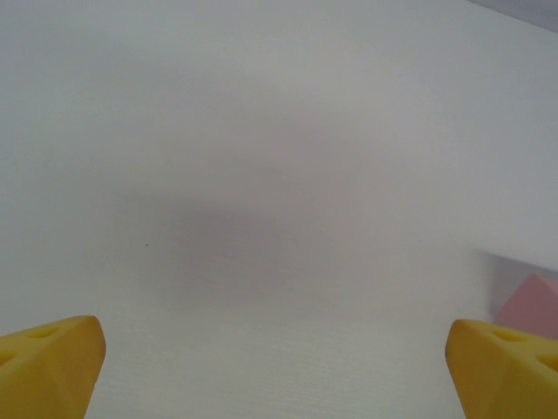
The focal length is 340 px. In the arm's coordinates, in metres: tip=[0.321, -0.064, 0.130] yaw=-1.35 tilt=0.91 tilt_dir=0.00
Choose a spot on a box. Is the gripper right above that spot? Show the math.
Box: pixel (532, 303)
Going straight down, the gripper lands at: (226, 350)
Error right in the image ≈ 0.192 m
Error up in the image ≈ 0.029 m
Image right, in the arm's axes = (cos(yaw), sin(yaw)) = (cos(-1.35), sin(-1.35)) = (0.219, -0.976)
Image up, in the arm's axes = (-sin(yaw), cos(yaw)) = (0.976, 0.219)
Move = error right × image right + error up × image up = 0.192 × (0.219, -0.976) + 0.029 × (0.976, 0.219) = (0.070, -0.181) m
New position = tip + move = (0.321, -0.064) + (0.070, -0.181) = (0.391, -0.245) m
Distance to move = √(0.070² + (-0.181)²) = 0.194 m
Lined up (within 0.02 m)? 0.194 ≥ 0.02, so no
